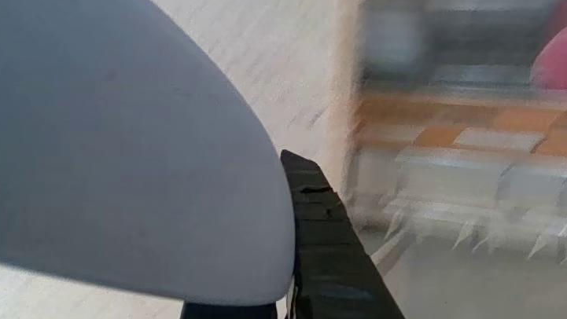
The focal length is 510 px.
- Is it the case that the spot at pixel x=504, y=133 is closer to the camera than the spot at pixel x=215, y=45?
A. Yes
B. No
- B.
